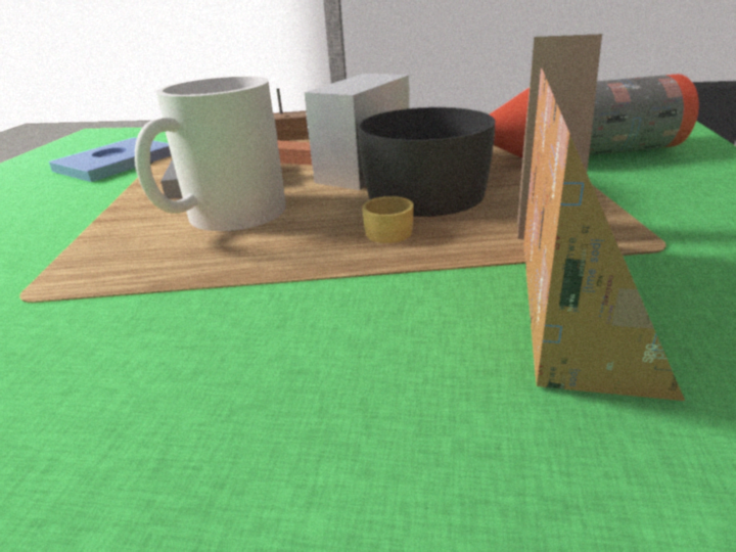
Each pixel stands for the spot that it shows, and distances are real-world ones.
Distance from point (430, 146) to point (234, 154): 0.145 m
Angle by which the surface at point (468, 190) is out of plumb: 7 deg
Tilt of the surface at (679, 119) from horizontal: 88 deg
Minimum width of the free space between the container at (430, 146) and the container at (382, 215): 0.013 m
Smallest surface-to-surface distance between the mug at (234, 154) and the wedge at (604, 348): 0.198 m
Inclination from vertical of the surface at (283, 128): 0 deg
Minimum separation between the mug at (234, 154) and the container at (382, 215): 0.082 m
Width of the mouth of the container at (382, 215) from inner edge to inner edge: 0.033 m
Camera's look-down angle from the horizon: 30 deg
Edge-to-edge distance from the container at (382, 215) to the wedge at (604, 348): 0.079 m
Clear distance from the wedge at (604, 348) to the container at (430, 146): 0.065 m
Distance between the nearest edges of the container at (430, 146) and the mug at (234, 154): 0.067 m
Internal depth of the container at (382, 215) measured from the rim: 0.018 m
